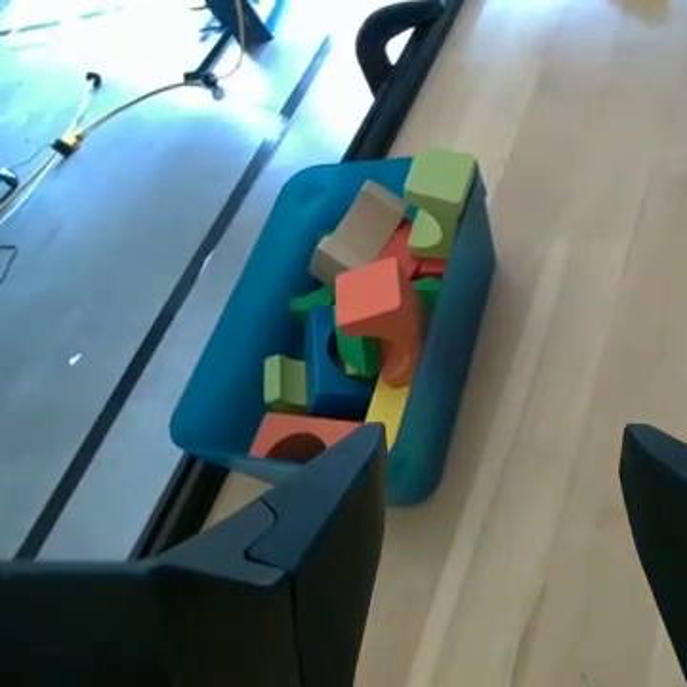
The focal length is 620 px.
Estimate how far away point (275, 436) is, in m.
0.32
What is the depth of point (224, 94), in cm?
247.5
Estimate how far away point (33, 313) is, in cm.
213.0
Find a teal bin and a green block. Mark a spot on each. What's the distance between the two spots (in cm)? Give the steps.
Teal bin: pixel (218, 416), depth ≈ 32.2 cm
Green block: pixel (285, 380), depth ≈ 34.1 cm
Difference across the image ≈ 3.5 cm
Depth difference = 34.1 − 32.2 = 1.9 cm
Total distance = √(difference across the image² + depth difference²) = √(3.5² + 1.9²) = 4.0 cm
